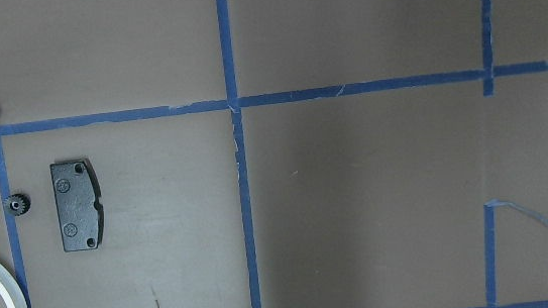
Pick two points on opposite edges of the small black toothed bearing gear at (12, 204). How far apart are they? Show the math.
Actual span ~ 2.5 cm
Edge pixels: (3, 204), (29, 204)
Span in pixels = 29 - 3 = 26 px
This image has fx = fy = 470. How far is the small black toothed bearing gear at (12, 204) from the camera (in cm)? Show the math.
Depth = focal length * actual span / span in pixels = 470 * 2.5 / 26 = 45.2 cm
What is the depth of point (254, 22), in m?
0.439
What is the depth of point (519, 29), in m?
0.435
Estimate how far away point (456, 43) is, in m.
0.438
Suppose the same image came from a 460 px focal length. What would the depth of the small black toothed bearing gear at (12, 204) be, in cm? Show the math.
Depth = focal length * actual span / span in pixels = 460 * 2.5 / 26 = 44.2 cm
